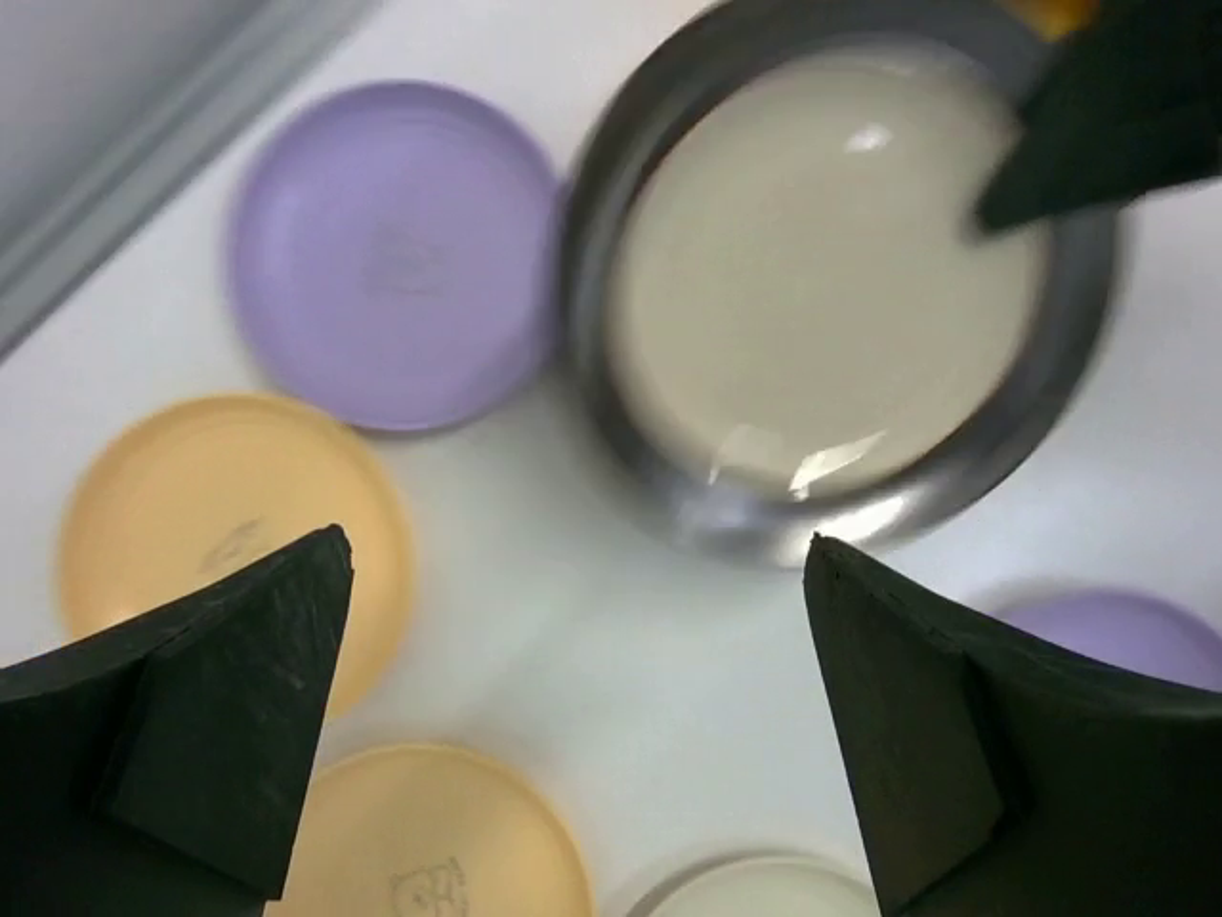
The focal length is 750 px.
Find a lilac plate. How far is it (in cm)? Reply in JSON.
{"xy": [392, 239], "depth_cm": 43.9}
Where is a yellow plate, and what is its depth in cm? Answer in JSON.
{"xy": [214, 482], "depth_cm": 43.1}
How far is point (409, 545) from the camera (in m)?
0.42
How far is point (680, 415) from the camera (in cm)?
28.5
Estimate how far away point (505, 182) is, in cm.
44.1
